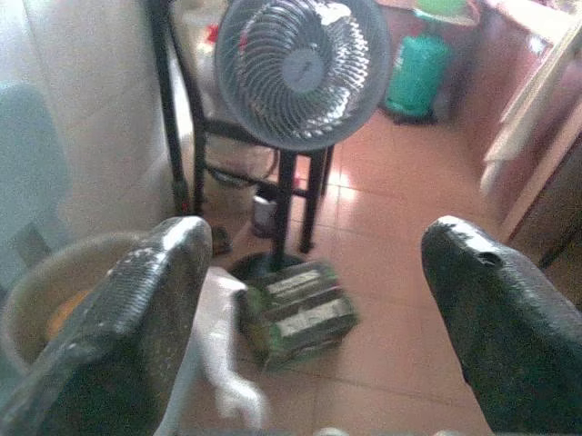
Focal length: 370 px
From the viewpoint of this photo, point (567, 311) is six centimetres away.
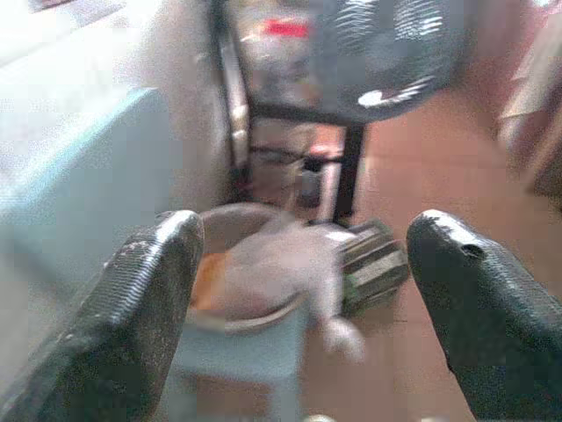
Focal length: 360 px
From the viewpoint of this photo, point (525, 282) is six centimetres away.
